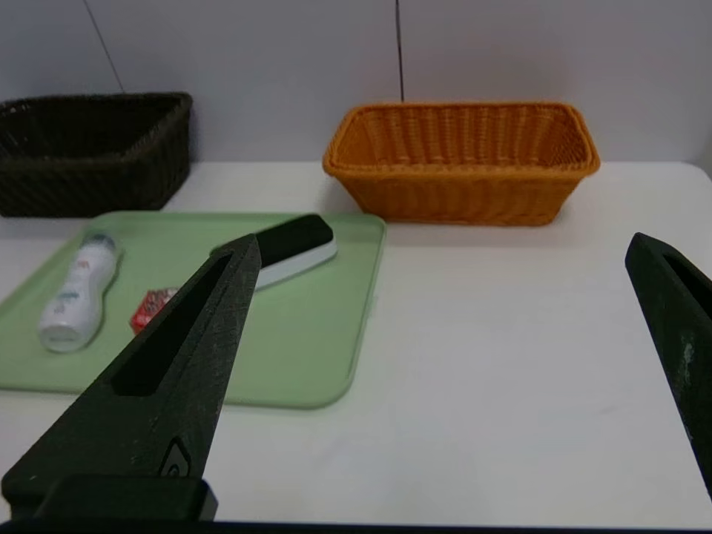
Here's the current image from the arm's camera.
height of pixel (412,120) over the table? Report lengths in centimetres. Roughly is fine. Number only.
7

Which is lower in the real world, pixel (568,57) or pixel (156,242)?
pixel (156,242)

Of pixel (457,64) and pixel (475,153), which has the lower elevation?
pixel (475,153)

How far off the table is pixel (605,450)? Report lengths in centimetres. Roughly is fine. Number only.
0

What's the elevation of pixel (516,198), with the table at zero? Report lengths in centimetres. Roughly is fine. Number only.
4

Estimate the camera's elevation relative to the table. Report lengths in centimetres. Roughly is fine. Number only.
31

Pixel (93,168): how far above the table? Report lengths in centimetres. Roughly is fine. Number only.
9

